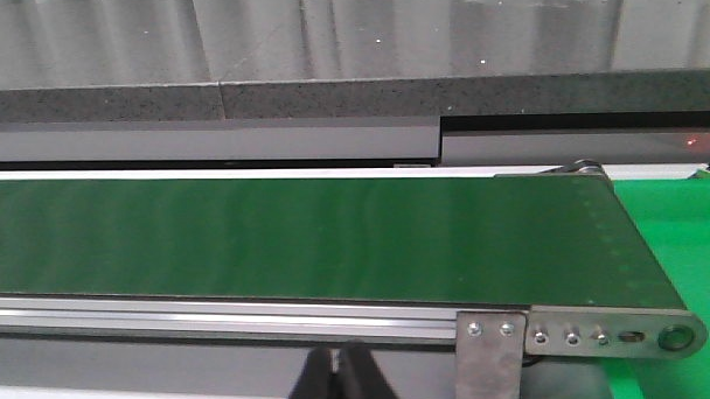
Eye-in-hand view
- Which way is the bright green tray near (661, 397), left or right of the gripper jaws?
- right
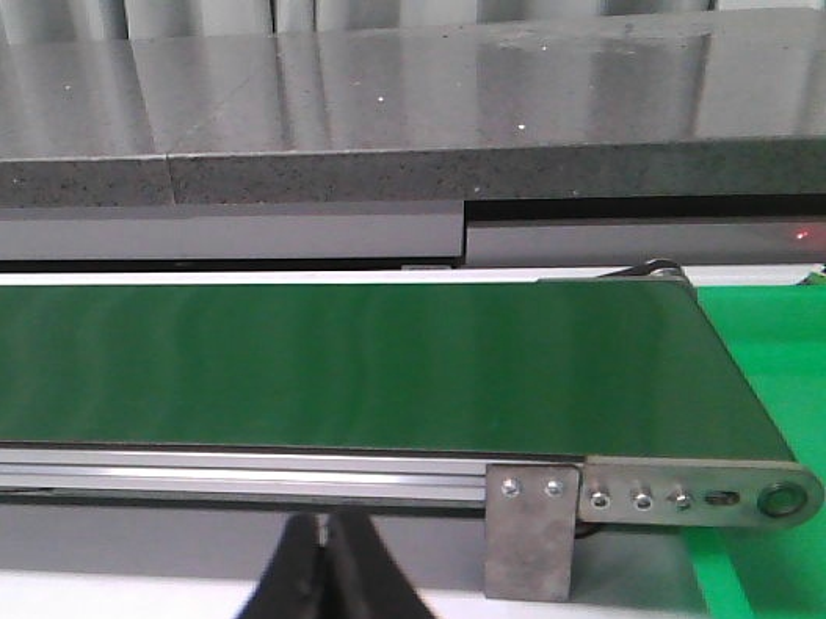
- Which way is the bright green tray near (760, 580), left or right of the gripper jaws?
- right
